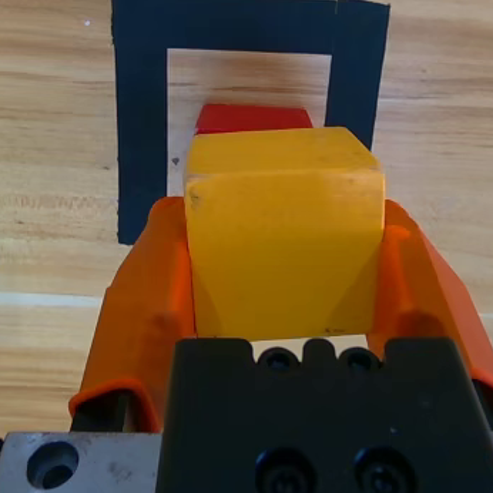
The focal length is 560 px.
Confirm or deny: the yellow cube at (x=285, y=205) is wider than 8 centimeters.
no
